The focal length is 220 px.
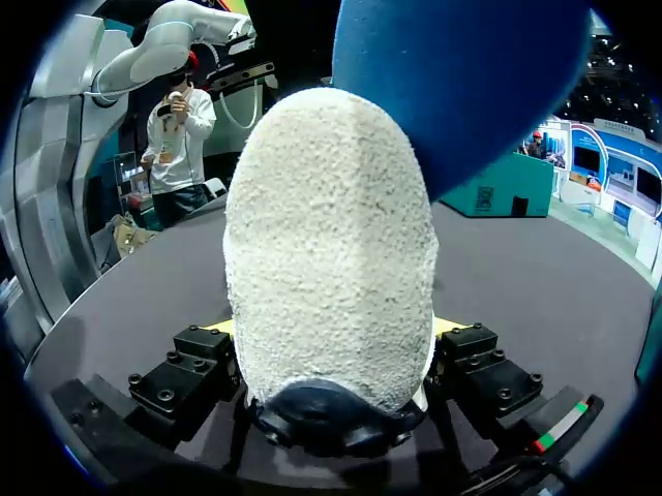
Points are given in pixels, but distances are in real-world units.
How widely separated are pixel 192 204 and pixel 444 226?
1.24 m

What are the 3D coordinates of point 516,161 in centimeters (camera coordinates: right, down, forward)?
(36.2, -15.2, 30.8)

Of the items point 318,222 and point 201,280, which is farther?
point 201,280

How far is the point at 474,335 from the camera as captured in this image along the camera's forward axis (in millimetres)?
66

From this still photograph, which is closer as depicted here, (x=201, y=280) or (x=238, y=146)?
(x=201, y=280)

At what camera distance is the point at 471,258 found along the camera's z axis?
0.734ft

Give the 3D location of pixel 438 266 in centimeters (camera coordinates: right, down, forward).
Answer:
(11.0, 3.1, 21.8)

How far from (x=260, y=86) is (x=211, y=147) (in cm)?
99.1

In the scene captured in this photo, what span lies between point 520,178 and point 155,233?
2.09 m

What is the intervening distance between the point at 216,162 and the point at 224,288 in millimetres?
2743

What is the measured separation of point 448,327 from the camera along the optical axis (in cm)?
8.1

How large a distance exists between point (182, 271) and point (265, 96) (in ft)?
9.20

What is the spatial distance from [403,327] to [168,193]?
1376 mm

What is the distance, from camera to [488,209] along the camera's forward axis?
0.35 metres

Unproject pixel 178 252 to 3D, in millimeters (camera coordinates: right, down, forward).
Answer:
(-238, 23, 270)

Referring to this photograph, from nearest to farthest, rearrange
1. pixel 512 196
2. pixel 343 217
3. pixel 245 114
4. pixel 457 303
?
pixel 343 217
pixel 457 303
pixel 512 196
pixel 245 114

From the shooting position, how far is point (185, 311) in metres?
0.15

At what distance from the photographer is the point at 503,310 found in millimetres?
139

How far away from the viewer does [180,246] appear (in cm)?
29.1

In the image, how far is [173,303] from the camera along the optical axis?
0.16 m

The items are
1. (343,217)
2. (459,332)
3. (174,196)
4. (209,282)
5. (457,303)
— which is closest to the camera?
(343,217)

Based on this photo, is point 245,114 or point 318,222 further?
point 245,114

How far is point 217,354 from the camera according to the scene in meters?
0.06
